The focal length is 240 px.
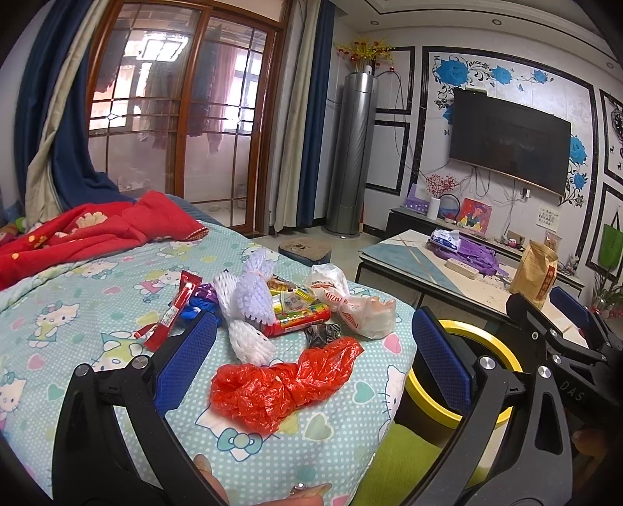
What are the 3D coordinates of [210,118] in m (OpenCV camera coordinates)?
(-0.841, -1.078, 1.666)

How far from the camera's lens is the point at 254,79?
1773 millimetres

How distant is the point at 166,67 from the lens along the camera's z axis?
1170 millimetres

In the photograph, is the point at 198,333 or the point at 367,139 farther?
the point at 367,139

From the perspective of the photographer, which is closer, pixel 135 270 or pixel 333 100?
pixel 135 270

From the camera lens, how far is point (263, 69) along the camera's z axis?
177.8cm

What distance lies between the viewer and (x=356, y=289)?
43.2 centimetres

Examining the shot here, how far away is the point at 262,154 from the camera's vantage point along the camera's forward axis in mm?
2140

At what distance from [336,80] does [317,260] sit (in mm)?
2112

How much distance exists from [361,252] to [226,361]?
2.790 feet

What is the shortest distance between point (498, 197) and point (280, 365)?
93.34 inches

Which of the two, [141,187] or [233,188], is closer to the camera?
[141,187]

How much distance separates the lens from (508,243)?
159.8 centimetres

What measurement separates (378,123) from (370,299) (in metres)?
2.62

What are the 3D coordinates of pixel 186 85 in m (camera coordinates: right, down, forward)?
(-0.949, -1.238, 1.325)

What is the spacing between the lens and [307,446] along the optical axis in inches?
6.16

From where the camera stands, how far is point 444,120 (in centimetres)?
188.5

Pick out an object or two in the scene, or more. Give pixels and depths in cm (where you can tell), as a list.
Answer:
- red printed tube (300, 319): 30.0 cm
- white plastic bag (351, 304): 31.1 cm
- red wrapper (175, 311): 24.1 cm
- black wrapper (321, 335): 28.1 cm
- Hello Kitty bedsheet (78, 311)
- crumpled red plastic bag (280, 385): 17.7 cm
